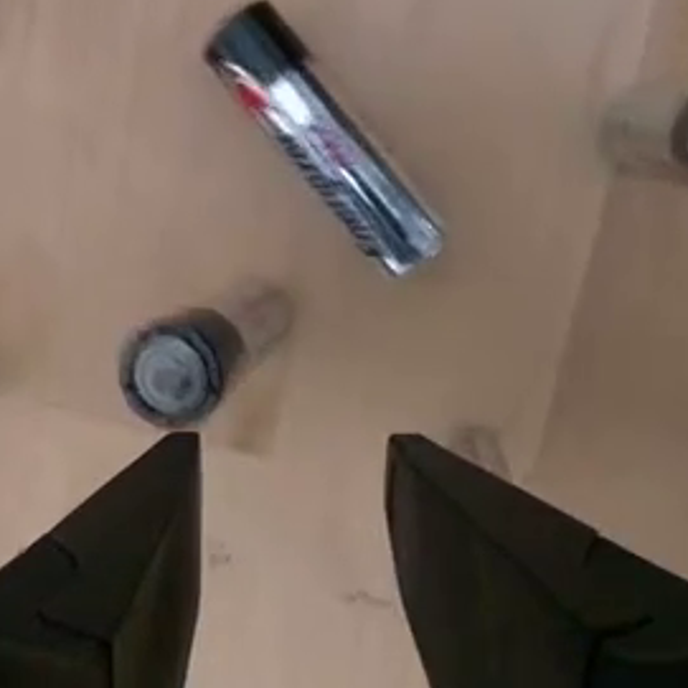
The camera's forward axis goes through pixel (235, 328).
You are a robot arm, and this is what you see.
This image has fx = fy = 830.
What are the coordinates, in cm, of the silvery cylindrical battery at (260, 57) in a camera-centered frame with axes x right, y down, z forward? (0.4, -4.2, 12.8)
